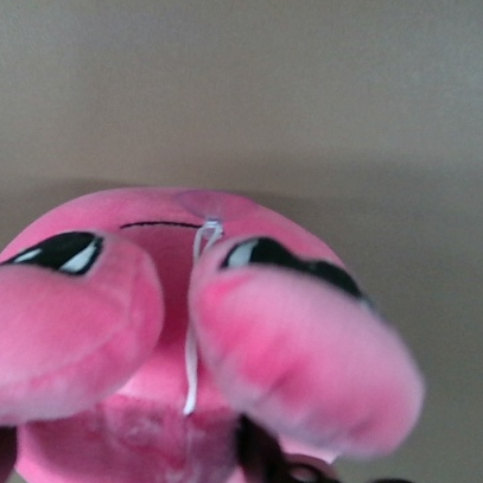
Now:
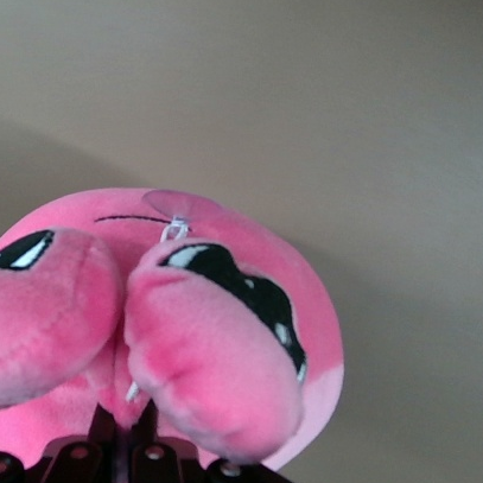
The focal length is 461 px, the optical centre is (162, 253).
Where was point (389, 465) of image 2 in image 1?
[443, 438]
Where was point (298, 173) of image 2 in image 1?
[176, 96]
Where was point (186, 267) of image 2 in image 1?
moved
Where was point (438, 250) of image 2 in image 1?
[409, 137]
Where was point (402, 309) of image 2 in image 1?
[388, 232]
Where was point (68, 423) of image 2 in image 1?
moved
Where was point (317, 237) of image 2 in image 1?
[236, 175]
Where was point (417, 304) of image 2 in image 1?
[405, 220]
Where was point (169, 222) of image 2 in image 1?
moved
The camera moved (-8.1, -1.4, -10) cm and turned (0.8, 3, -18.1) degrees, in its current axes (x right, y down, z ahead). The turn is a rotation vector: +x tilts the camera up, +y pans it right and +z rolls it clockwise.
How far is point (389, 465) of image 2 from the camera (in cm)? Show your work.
Same point in image 1: (443, 438)
Lens distortion: small
With the camera's turn undone = (443, 438) rotated by (-0.8, -3, 18.1) degrees = (343, 514)
Parallax in y = 514 - 465 = 49 px
Pixels from centre = 514 - 253 = 261 px
Depth = (focal length * move down - pixels from centre * move ahead) / parallax = (461 * (-1.4) - 261 * (-10)) / 49 = (-645.4 - (-2610)) / 49 = 1964.6 / 49 = 40.1 cm
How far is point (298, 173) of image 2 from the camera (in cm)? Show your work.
Same point in image 1: (176, 96)
Lens distortion: small
With the camera's turn undone = (176, 96) rotated by (-0.8, -3, 18.1) degrees = (199, 112)
Parallax in x = 199 - 298 = -99 px
Pixels from centre = 199 - 162 = 37 px
Depth = (focal length * move right - pixels from centre * move ahead) / parallax = (461 * (-8.1) - 37 * (-10)) / (-99) = (-3734.1 - (-370)) / (-99) = -3364.1 / (-99) = 34.0 cm
